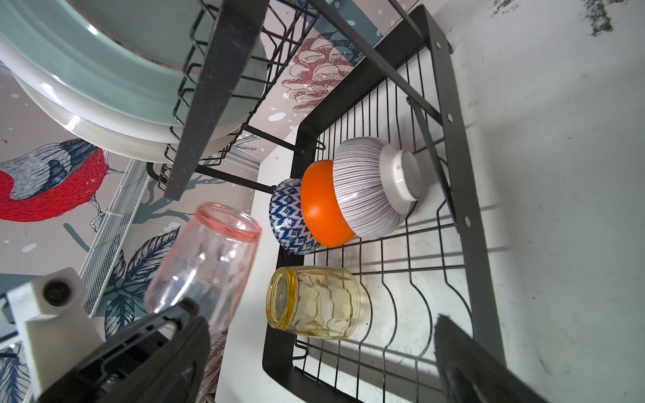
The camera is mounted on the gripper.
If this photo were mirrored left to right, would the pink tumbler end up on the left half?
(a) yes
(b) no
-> (b)
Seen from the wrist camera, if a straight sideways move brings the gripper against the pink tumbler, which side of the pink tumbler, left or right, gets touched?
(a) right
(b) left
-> (a)
